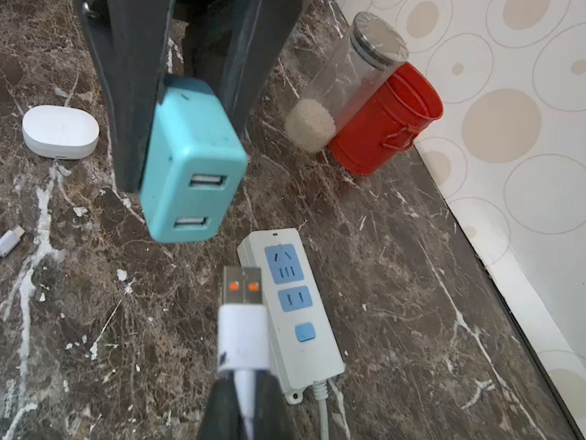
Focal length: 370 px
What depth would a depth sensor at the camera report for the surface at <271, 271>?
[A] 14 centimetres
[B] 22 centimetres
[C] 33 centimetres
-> C
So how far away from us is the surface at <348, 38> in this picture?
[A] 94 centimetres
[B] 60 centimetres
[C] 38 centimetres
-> C
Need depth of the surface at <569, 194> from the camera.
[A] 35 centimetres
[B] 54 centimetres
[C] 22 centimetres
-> B
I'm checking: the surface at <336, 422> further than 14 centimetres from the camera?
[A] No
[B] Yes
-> B
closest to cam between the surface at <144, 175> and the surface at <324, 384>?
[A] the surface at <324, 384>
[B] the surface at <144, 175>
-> B
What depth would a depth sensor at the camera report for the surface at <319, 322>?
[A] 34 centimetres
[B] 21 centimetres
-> A
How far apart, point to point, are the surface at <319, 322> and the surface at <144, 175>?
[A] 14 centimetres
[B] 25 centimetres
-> B
